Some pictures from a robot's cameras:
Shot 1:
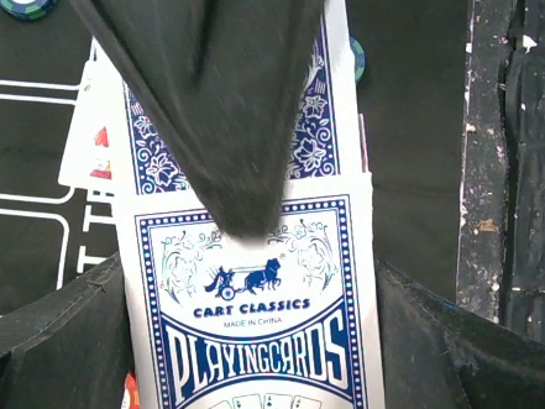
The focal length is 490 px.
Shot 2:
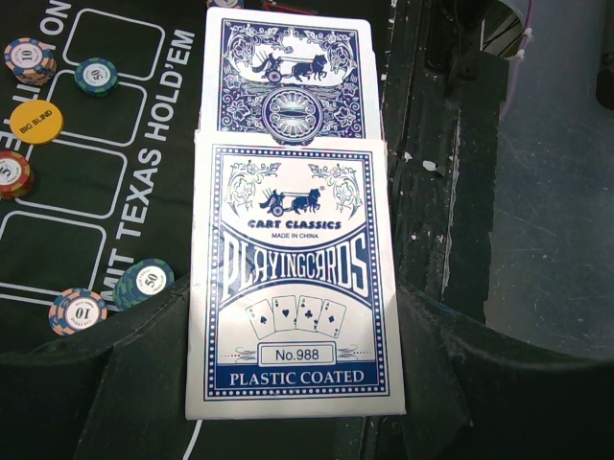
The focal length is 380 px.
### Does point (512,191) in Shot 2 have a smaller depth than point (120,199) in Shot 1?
No.

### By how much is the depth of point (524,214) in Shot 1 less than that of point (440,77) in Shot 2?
147 millimetres.

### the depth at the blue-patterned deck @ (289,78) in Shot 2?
132 millimetres.

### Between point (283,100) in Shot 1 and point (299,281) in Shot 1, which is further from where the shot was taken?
Point (299,281) in Shot 1.

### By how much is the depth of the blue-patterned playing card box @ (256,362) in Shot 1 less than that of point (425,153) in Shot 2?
328 millimetres.

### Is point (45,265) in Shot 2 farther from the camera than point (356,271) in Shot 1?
Yes.

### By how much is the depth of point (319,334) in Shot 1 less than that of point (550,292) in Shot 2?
325 millimetres.

